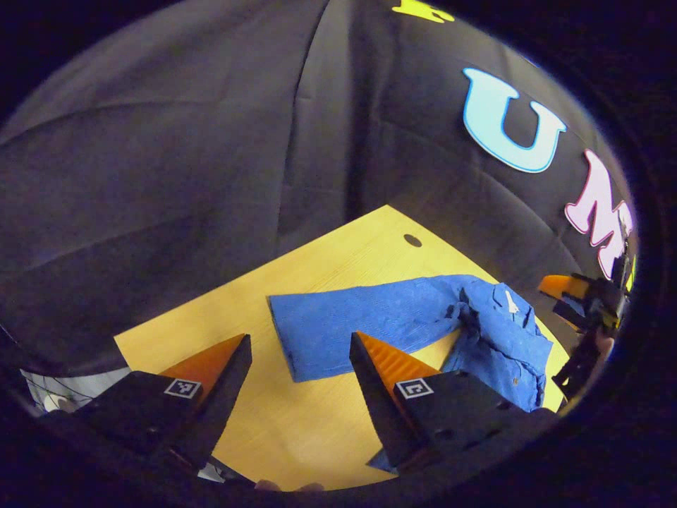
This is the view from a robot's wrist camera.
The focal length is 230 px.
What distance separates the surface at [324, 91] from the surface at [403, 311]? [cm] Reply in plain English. My estimate is 65.5 cm.
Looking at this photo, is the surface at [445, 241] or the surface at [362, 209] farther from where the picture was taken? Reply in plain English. My answer is the surface at [362, 209].
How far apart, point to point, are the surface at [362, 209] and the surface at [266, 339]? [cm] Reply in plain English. About 59.0 cm apart.
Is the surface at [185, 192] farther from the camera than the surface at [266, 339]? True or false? true
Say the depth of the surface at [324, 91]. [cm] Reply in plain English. I'd say 48.6 cm.
